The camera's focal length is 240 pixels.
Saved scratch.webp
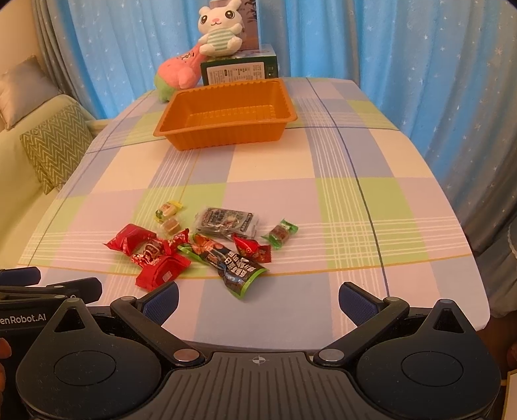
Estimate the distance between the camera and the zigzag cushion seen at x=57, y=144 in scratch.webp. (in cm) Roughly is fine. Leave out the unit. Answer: 93
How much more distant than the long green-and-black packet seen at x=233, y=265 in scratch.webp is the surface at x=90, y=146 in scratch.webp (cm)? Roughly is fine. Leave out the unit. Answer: 29
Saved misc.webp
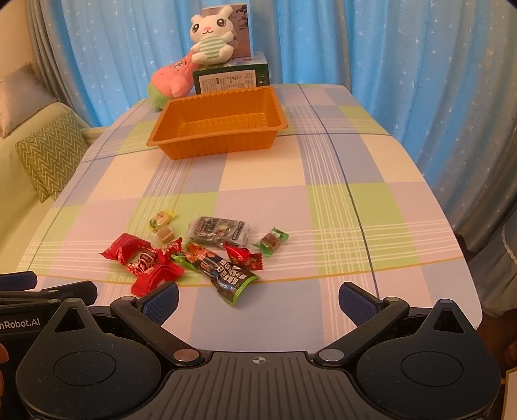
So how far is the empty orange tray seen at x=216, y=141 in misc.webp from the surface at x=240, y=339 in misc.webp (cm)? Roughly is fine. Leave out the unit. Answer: 35
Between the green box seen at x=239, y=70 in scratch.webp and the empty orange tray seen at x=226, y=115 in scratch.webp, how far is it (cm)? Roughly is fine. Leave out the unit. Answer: 14
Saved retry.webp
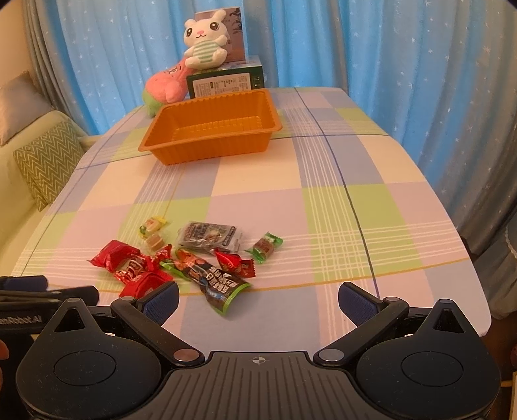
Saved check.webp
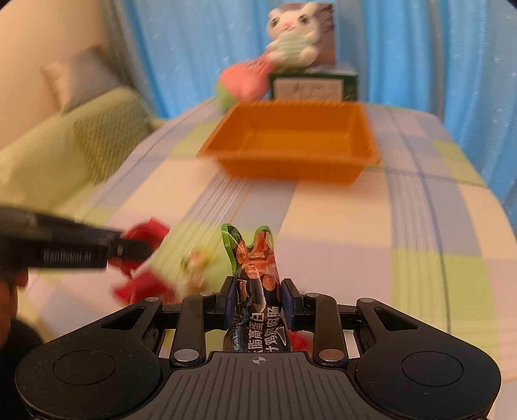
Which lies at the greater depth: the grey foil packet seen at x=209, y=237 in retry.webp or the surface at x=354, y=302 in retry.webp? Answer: grey foil packet seen at x=209, y=237 in retry.webp
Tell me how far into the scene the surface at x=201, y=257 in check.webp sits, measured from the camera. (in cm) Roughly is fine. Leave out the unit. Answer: 28
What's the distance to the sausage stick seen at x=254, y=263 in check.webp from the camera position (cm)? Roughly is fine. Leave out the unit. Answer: 14
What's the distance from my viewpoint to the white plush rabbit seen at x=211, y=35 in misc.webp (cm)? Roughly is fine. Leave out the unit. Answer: 53
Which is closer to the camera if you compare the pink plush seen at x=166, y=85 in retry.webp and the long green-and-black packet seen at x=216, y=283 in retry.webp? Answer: long green-and-black packet
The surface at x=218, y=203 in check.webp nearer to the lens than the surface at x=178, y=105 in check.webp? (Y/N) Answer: Y
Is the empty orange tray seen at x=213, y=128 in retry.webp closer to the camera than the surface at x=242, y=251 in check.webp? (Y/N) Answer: N
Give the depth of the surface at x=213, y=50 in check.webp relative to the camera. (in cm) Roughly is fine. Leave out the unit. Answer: 93
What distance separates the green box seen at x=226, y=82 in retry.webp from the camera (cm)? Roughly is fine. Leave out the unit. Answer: 58
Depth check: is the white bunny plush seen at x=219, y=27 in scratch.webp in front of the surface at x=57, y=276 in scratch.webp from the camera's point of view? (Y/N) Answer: N
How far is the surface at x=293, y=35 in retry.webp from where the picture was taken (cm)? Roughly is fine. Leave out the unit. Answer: 75
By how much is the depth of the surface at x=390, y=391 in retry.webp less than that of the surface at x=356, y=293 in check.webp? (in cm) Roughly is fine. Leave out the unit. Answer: 19
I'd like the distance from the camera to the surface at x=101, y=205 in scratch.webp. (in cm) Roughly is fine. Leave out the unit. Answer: 39
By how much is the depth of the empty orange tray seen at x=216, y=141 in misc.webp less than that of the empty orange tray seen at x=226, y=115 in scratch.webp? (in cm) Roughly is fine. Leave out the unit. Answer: 11
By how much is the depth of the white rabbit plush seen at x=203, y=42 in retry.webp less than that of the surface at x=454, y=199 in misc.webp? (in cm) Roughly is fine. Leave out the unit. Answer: 41
